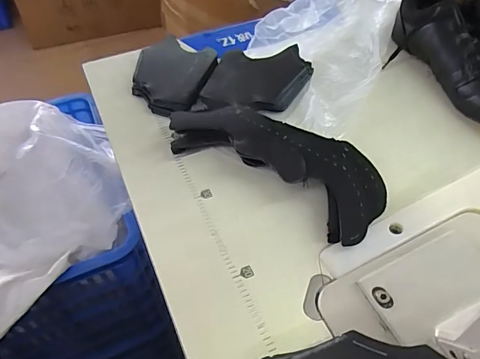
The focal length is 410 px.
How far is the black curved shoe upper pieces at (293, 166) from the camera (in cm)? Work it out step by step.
Endpoints: (170, 115), (368, 229)
Real size ≈ 24.1 cm
Size in the image = √((368 − 170)² + (229 − 115)²) = 228 px
Distance = focal length × real size ÷ size in the image = 410 × 24.1 ÷ 228 = 43.3 cm
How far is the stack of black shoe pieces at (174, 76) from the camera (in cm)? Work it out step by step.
Endpoints: (177, 40), (153, 113)
Real size ≈ 10.2 cm
Size in the image = √((177 − 153)² + (113 − 40)²) = 77 px
Distance = focal length × real size ÷ size in the image = 410 × 10.2 ÷ 77 = 54.3 cm
